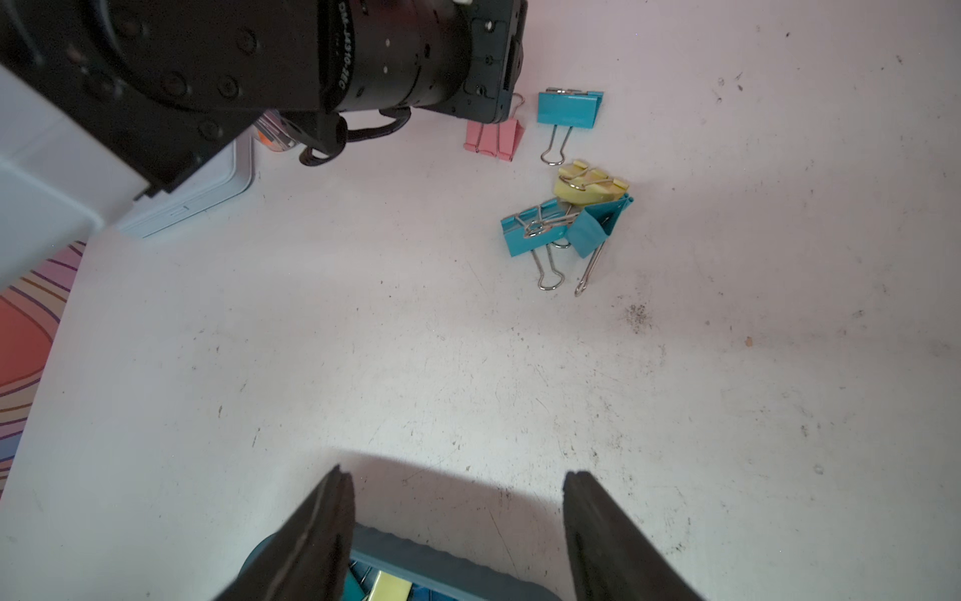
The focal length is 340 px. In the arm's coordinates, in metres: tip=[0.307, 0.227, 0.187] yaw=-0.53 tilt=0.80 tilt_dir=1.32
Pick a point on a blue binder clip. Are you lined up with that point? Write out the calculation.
Blue binder clip: at (568, 109)
Going straight down, the gripper lands at: (530, 442)
Error right in the picture: about 0.049 m
Error up in the picture: about 0.256 m
Picture right, in the arm's axes = (cos(yaw), sin(yaw)) = (cos(-0.53), sin(-0.53)) = (0.863, -0.506)
Picture up, in the arm's axes = (-sin(yaw), cos(yaw)) = (0.506, 0.863)
Move = error right * picture right + error up * picture up = 0.049 * (0.863, -0.506) + 0.256 * (0.506, 0.863) = (0.172, 0.196) m
Target = tip + move = (0.307, 0.227) + (0.172, 0.196) = (0.479, 0.423) m
Length of the move = sqrt(0.172^2 + 0.196^2) = 0.261 m
Lined up (within 0.02 m)? 0.261 >= 0.02, so no
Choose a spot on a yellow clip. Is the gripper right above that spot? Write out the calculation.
Yellow clip: at (585, 184)
Going straight down, the gripper lands at: (530, 442)
Error right in the picture: about 0.056 m
Error up in the picture: about 0.180 m
Picture right, in the arm's axes = (cos(yaw), sin(yaw)) = (cos(-0.53), sin(-0.53)) = (0.863, -0.506)
Picture up, in the arm's axes = (-sin(yaw), cos(yaw)) = (0.506, 0.863)
Move = error right * picture right + error up * picture up = 0.056 * (0.863, -0.506) + 0.180 * (0.506, 0.863) = (0.139, 0.127) m
Target = tip + move = (0.307, 0.227) + (0.139, 0.127) = (0.446, 0.354) m
Length of the move = sqrt(0.139^2 + 0.127^2) = 0.188 m
Lined up (within 0.02 m)? 0.188 >= 0.02, so no
